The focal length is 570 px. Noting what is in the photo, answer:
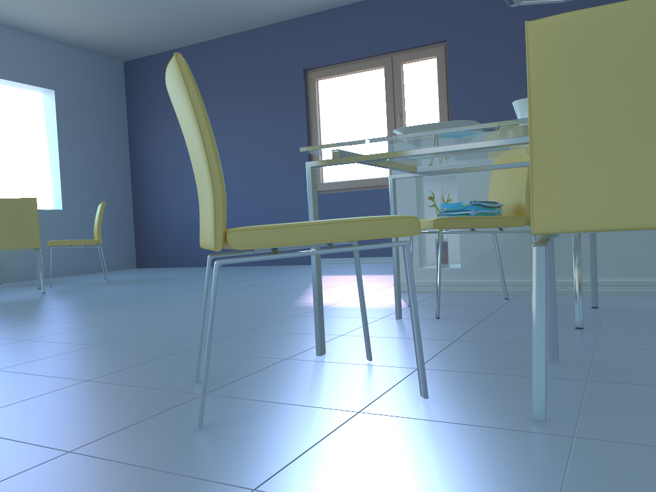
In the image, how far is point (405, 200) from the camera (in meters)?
2.97

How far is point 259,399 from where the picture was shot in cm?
123

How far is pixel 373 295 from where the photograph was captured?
3.00 meters

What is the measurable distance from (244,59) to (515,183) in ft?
14.5

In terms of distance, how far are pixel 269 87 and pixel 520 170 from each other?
412 centimetres

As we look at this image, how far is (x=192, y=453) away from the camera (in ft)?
3.10

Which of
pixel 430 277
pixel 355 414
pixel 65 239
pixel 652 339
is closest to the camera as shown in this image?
pixel 355 414

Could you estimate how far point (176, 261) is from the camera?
664 centimetres

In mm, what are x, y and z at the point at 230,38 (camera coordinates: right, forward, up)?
(-1045, 6114, 2237)

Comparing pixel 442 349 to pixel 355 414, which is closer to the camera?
pixel 355 414

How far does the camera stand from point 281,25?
5809 mm

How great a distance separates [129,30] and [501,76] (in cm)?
374

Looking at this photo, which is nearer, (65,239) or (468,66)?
(468,66)

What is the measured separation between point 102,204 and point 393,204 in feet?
11.5

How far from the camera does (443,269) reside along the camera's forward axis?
2.90 m

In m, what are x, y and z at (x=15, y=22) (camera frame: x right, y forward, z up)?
(-3.02, 5.47, 2.15)

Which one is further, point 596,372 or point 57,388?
point 57,388

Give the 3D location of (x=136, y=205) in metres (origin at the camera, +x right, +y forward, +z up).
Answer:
(-2.33, 6.89, 0.49)

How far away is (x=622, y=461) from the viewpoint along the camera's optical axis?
2.72ft

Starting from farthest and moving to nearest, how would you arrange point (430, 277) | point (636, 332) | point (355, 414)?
point (430, 277), point (636, 332), point (355, 414)

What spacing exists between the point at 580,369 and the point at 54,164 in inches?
237

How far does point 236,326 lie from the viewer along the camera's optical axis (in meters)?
2.22

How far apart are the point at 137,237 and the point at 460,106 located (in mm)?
4134
